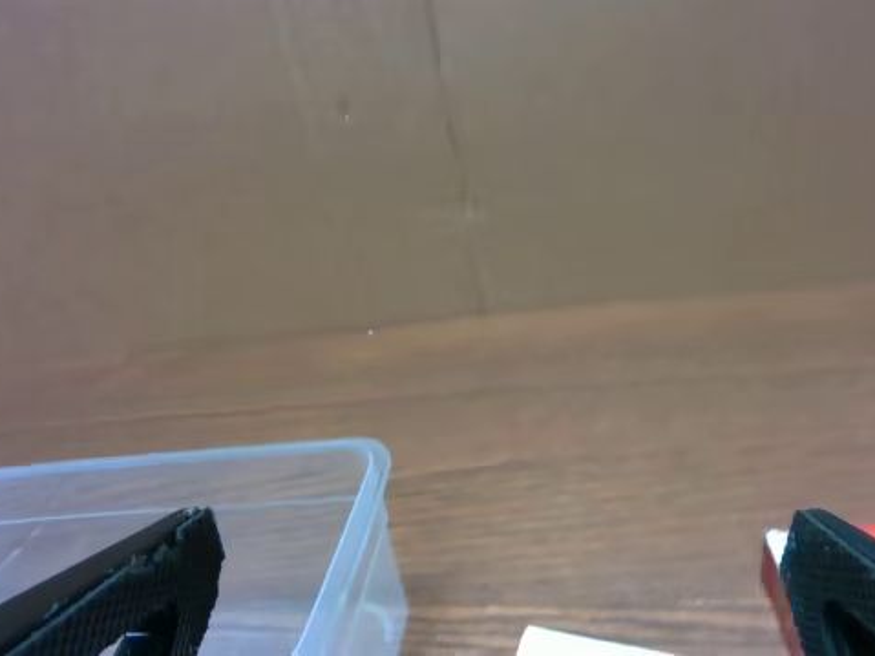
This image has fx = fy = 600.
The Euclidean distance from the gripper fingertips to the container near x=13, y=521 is 36.2 centimetres.
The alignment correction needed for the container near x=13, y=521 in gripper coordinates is 26.9 centimetres left and 16.5 centimetres down.
